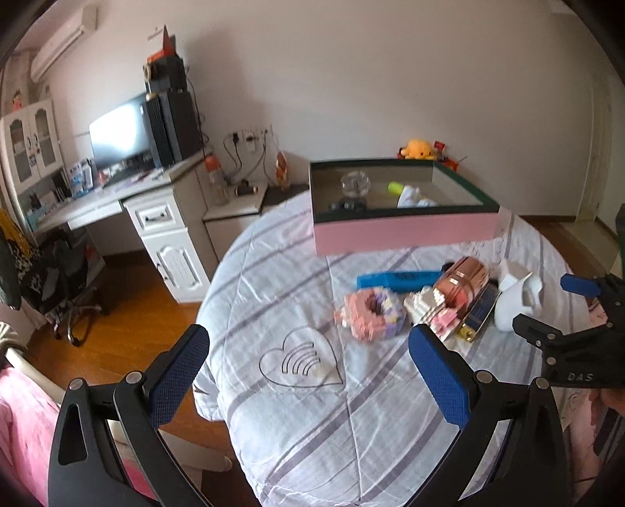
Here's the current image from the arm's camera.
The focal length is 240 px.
Query: At what distance from the camera does the spot at <284, 323> appear in m? Leave out the unit.
Result: 0.219
Query: Distance of the spot at <150, 265> relative to the spot at <231, 179> in m? Leave out the unit.
Result: 0.947
Query: Please determine how far apart the spot at <234, 182> and the spot at <120, 339> are. [m] Leave out the unit.
Result: 1.182
Query: Would you say the spot at <150, 265> or the spot at <120, 339> is farther from the camera?
Result: spot at <150, 265>
Query: How long would a straight line from the spot at <273, 263> to the spot at <284, 323> be in m? Leave out the unit.
Result: 0.094
Query: camera to the spot at <294, 69> distance pls
[m] Leave out the unit.
Result: 0.991
